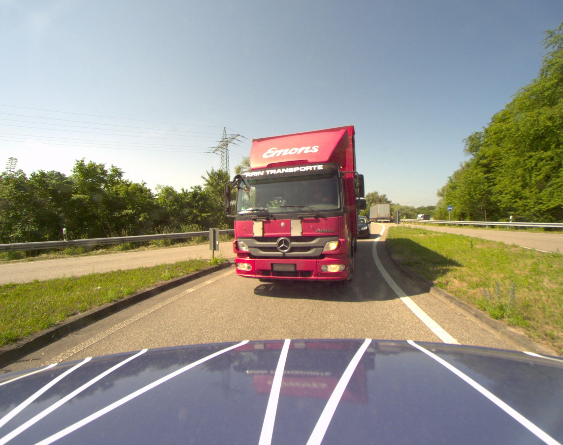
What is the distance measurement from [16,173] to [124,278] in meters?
15.3

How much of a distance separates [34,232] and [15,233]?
5.04 ft

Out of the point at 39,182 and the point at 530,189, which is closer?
the point at 39,182

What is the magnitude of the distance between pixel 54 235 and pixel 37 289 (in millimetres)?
15711

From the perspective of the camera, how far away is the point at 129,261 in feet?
33.5

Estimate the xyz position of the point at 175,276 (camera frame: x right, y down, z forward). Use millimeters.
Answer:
(-2831, 1452, 6535)

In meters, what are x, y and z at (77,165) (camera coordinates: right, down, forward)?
(-13.13, -3.68, 15.72)

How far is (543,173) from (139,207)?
36757 millimetres

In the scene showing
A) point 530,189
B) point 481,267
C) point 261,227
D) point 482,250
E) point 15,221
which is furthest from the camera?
point 530,189

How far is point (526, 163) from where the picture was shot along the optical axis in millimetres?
22915

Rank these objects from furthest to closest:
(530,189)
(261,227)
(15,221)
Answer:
(530,189) > (15,221) > (261,227)

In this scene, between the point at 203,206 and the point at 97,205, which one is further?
the point at 203,206

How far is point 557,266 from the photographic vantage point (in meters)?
5.87

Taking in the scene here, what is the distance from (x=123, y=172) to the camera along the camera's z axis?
17.5m

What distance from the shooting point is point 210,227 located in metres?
24.6

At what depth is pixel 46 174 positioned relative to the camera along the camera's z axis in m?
16.9

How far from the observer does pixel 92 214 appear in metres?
17.3

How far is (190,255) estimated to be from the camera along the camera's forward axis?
37.6 ft

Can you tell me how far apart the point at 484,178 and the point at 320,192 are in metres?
36.3

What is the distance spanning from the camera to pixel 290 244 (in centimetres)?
417

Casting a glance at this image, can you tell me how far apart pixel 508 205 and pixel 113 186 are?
4098cm

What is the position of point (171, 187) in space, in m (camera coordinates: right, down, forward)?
(-9.35, -3.01, 20.65)
